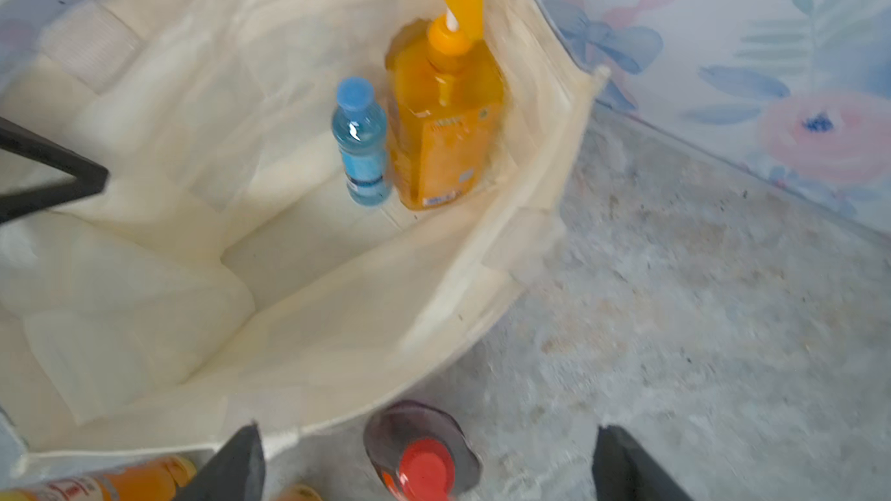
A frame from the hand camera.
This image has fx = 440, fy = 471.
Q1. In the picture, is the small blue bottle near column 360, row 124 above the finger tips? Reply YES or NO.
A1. YES

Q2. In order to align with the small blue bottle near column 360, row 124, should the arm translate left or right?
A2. left

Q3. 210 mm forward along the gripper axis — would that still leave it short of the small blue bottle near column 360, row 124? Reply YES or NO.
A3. YES

